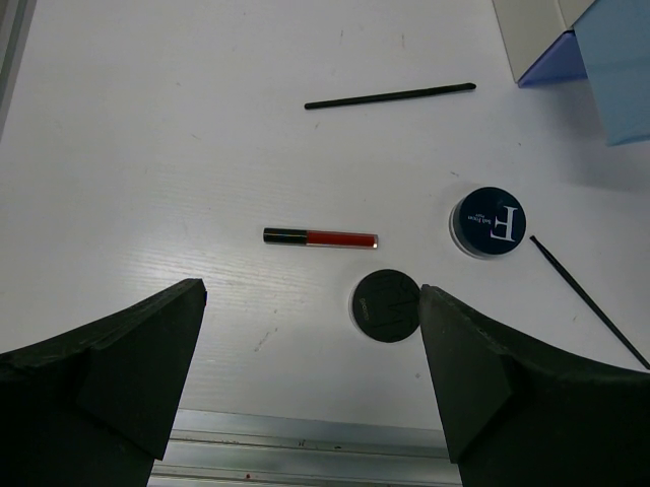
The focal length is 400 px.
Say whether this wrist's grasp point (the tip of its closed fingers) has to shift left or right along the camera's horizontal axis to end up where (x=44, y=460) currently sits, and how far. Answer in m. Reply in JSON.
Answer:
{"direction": "left", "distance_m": 0.043}

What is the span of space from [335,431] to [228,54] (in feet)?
1.225

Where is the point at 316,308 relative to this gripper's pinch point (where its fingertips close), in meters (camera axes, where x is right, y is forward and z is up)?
(-0.002, 0.210, -0.039)

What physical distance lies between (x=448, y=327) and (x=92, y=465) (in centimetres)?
9.2

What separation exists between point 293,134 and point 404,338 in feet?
0.710

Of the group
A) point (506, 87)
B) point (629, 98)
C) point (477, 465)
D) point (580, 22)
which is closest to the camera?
point (477, 465)

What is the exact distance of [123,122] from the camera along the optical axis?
1.236 feet

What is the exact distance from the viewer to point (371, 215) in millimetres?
378

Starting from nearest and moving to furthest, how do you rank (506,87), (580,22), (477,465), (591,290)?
(477,465), (580,22), (591,290), (506,87)

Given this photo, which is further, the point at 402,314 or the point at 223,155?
the point at 223,155

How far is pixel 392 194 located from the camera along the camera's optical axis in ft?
1.257

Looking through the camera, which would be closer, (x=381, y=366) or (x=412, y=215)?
(x=381, y=366)

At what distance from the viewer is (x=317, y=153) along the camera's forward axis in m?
0.385

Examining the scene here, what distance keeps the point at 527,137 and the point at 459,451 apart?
0.383 m

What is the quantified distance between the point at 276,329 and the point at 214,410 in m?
0.086

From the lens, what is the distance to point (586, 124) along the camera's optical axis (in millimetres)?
411

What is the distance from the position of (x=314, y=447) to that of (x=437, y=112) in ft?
1.116

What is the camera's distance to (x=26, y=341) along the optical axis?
0.338 metres

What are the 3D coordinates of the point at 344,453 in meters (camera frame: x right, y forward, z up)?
(0.017, 0.349, -0.181)

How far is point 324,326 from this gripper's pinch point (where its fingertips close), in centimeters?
21.5

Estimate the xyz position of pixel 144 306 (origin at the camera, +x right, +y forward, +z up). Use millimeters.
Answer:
(-51, 112, -17)

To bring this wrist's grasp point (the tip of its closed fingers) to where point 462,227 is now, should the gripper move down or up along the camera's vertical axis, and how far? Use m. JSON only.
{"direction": "up", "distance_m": 0.034}

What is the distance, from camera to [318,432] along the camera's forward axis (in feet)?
1.136

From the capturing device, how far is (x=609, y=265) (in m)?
0.386

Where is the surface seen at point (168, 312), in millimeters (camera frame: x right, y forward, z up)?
(-46, 118, -19)

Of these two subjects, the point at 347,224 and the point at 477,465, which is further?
the point at 347,224

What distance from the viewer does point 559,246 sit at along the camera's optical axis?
38.6 cm
